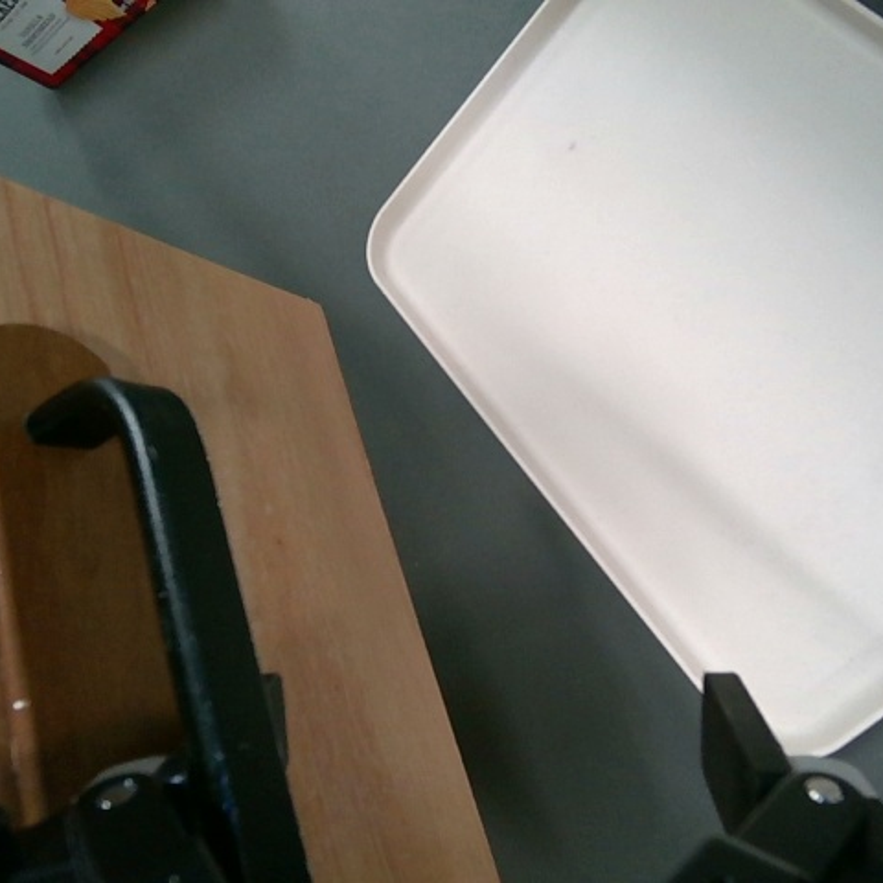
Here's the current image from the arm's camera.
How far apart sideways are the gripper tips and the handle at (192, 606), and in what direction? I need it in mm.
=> 47 mm left.
